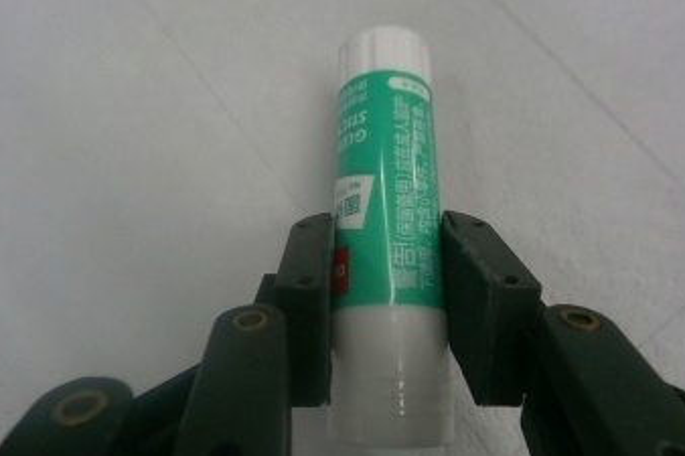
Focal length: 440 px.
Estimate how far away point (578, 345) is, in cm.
6.3
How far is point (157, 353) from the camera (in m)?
0.12
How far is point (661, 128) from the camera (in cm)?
13.2
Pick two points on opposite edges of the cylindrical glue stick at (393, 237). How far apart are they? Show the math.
Physical size ≈ 2.1 cm
Endpoints: (335, 237), (438, 237)
Size in the image = 438 - 335 = 103 px
